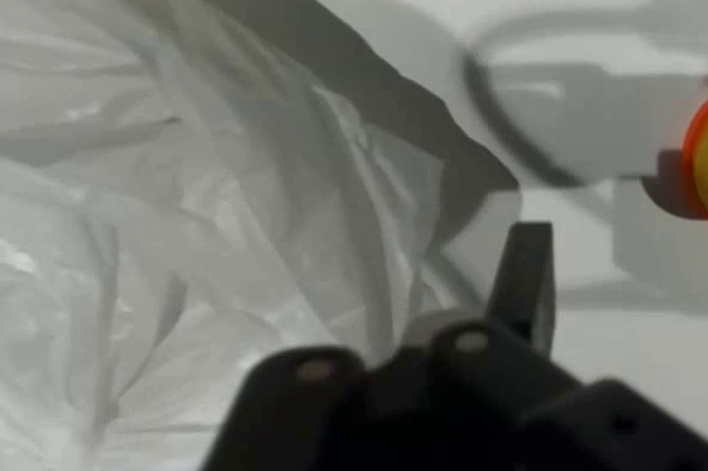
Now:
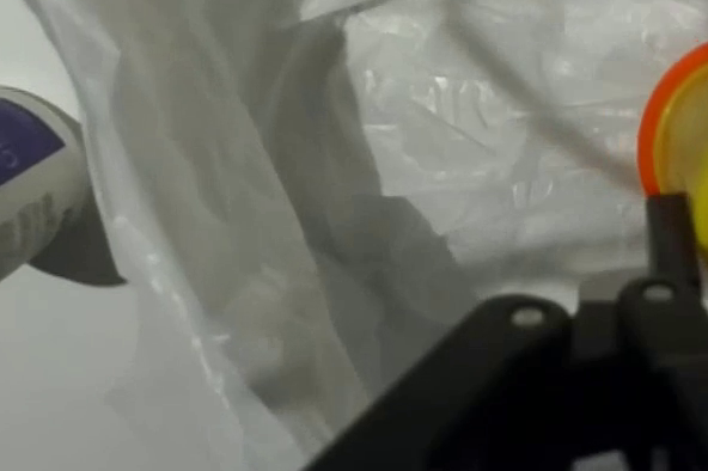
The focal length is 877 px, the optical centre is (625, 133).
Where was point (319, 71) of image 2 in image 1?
out of view
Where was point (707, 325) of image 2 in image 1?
on the gripper
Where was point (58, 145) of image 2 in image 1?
out of view
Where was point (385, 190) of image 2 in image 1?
out of view
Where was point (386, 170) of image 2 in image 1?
out of view
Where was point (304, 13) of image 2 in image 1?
out of view
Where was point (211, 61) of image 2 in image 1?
out of view
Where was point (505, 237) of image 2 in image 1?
out of view
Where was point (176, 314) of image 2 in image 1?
out of view
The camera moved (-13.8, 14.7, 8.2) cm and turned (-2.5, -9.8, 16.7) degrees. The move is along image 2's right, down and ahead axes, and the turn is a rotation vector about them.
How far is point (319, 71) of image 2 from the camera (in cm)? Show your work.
In image 1: out of view, so can't triangulate
Estimated depth: about 22.3 cm
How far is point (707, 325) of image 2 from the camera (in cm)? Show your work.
In image 1: it moves with the camera, so can't triangulate
Estimated depth: about 11.8 cm
